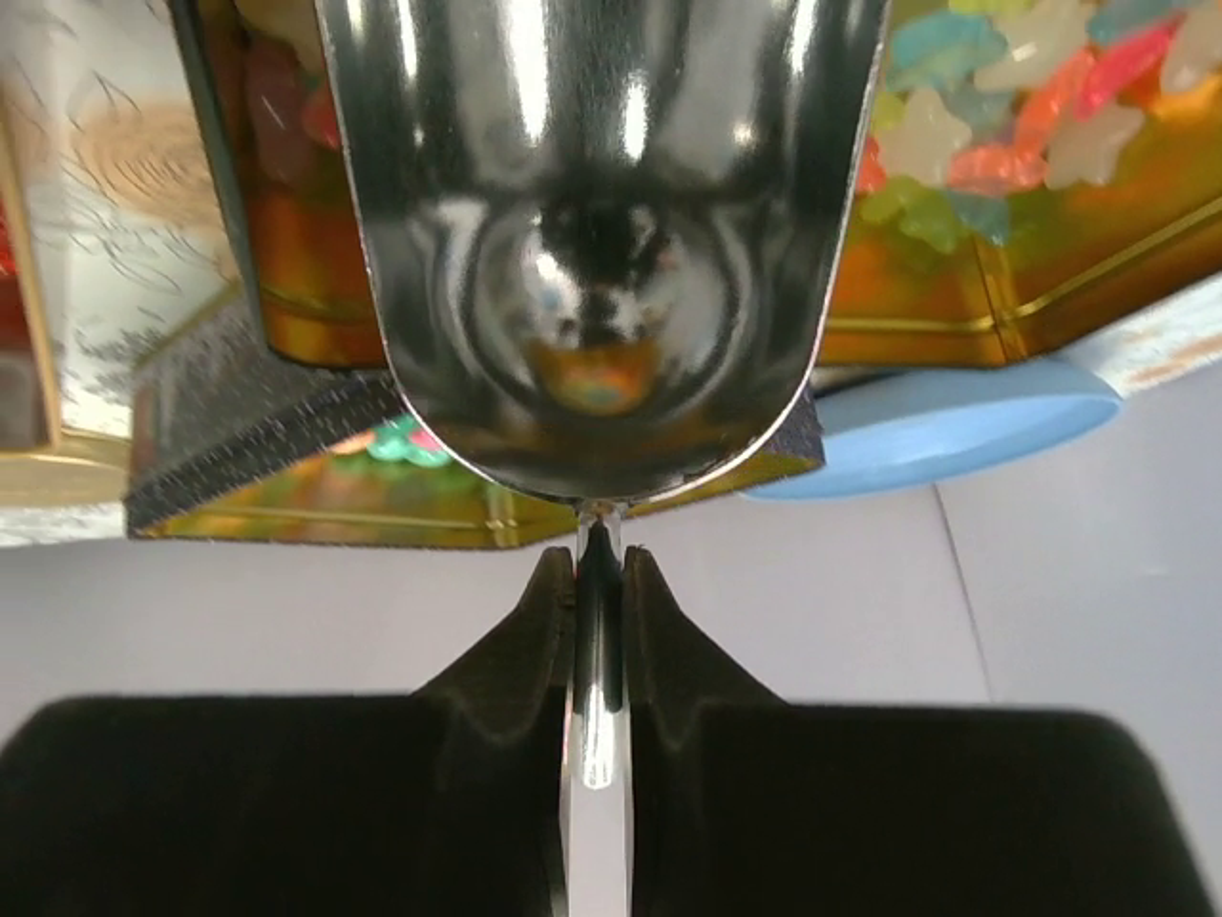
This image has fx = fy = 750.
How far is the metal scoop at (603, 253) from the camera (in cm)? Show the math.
Physical span ≈ 6.1 cm
Opposite edges: (365, 253), (839, 253)
Apparent span = 839 - 365 = 474 px
Depth = focal length * physical span / apparent span = 750 * 6.1 / 474 = 9.7 cm
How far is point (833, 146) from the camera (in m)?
0.091
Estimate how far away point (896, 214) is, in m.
0.174
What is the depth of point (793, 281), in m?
0.103
